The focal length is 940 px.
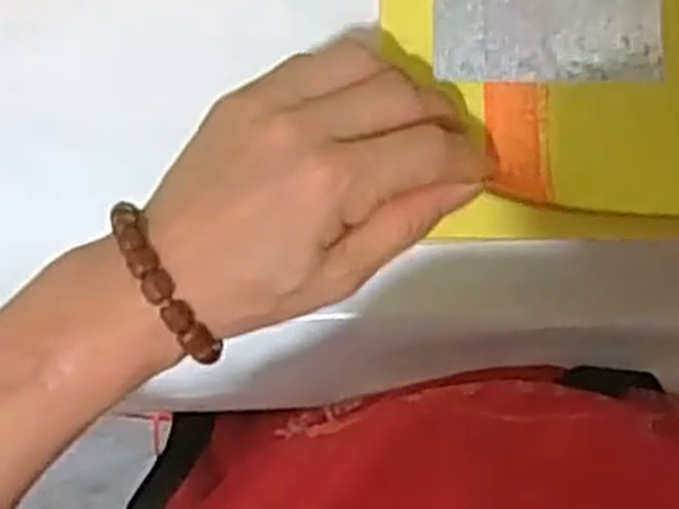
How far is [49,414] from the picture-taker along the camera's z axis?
302mm

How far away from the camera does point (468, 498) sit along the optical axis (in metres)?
0.26

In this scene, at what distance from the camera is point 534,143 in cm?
34.6

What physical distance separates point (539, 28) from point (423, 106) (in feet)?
0.25

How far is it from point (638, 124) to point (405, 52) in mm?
94

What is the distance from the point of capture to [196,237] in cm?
30.4

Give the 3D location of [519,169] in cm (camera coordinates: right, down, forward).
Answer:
(6.7, -3.1, 34.2)

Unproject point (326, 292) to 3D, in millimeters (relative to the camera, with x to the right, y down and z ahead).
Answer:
(-2, 11, 311)

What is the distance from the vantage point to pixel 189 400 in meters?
0.45

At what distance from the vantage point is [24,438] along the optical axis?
0.30 metres

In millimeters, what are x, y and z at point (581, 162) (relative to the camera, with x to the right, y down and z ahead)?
(90, -34, 340)

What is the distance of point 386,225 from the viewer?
309 millimetres

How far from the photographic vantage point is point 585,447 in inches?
11.56

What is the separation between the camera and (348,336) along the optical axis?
441 millimetres

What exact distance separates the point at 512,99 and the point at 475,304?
12.4 centimetres

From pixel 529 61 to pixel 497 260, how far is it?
111 mm

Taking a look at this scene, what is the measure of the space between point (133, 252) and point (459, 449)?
115 mm
